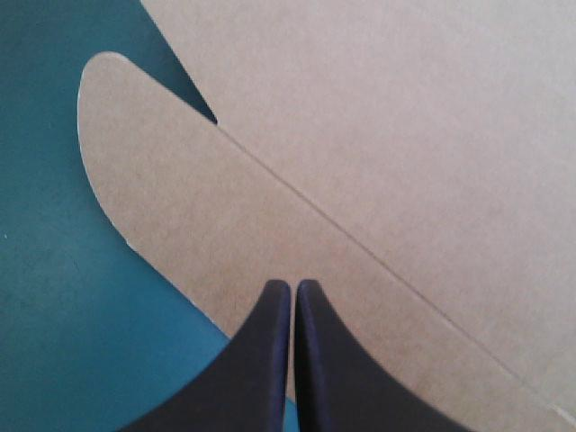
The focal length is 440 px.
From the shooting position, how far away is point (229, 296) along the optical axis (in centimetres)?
26.8

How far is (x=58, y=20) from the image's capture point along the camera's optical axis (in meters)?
0.331

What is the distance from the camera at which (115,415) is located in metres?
0.267

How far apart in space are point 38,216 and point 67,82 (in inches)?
3.82

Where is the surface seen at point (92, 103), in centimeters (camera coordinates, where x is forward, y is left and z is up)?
(30.5, 13.2, 6.2)

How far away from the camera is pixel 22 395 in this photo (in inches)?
10.83

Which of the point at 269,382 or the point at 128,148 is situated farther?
the point at 128,148

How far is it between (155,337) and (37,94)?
0.629 feet

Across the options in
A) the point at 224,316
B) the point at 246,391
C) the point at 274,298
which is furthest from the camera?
the point at 224,316

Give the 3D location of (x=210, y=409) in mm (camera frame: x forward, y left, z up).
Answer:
(64, 11, -31)

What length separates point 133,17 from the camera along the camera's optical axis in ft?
1.066

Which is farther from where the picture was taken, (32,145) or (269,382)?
(32,145)

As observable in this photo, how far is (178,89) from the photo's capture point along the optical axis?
0.308m

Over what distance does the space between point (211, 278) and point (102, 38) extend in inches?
7.62

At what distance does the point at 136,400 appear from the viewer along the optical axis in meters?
0.267

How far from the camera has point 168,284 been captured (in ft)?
0.921

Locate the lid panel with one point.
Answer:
[386, 117]

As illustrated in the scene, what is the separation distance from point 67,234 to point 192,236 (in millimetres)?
87
